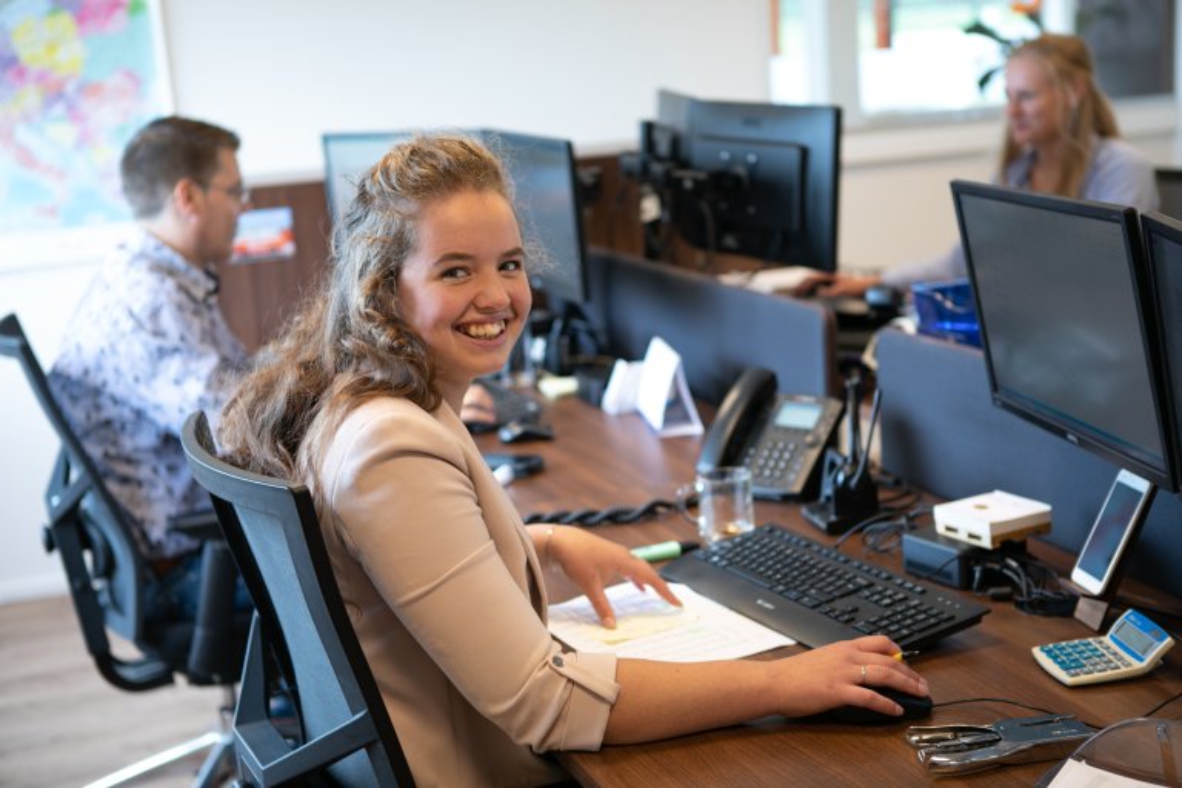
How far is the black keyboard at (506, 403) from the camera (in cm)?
279.4
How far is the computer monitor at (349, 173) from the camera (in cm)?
332.0
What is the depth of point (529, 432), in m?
2.64
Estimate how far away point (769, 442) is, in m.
2.21
